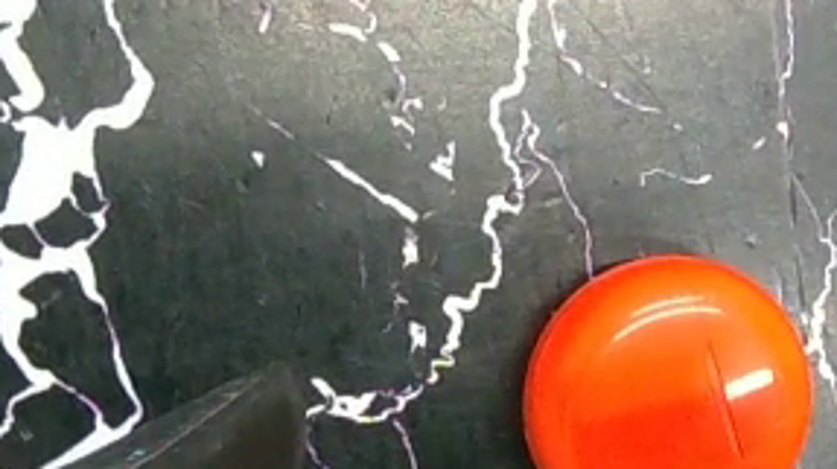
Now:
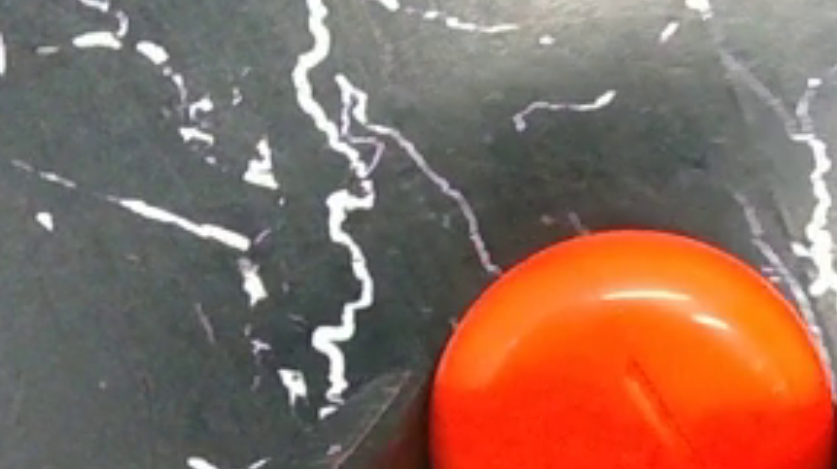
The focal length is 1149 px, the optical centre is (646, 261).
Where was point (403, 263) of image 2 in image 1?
[529, 262]
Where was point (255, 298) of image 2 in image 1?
[408, 261]
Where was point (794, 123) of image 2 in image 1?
[823, 229]
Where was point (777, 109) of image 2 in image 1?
[814, 216]
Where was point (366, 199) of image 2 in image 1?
[516, 206]
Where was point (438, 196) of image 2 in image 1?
[570, 218]
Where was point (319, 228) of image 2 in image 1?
[475, 219]
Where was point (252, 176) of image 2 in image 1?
[436, 166]
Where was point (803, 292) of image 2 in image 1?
[798, 349]
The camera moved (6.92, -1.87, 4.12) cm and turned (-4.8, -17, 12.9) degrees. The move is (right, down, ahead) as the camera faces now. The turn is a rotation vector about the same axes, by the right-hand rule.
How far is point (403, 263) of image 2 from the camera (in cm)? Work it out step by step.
Match in image 1: (529, 262)
Lens distortion: small
With the camera's turn undone = (529, 262) rotated by (4.8, 17, -12.9) degrees = (863, 153)
Disparity in x = 863 - 403 = 460 px
Pixels from centre = 863 - 646 = 217 px
Depth = (focal length * move right - pixels from centre * move ahead) / disparity = (1149 * 6.92 - 217 * 4.12) / 460 = (7951.08 - 894.04) / 460 = 7057.04 / 460 = 15.3 cm
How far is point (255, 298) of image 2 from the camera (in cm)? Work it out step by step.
Match in image 1: (408, 261)
Lens distortion: small
With the camera's turn undone = (408, 261) rotated by (4.8, 17, -12.9) degrees = (745, 180)
Disparity in x = 745 - 255 = 490 px
Pixels from centre = 745 - 646 = 99 px
Depth = (focal length * move right - pixels from centre * move ahead) / disparity = (1149 * 6.92 - 99 * 4.12) / 490 = (7951.08 - 407.88) / 490 = 7543.2 / 490 = 15.4 cm
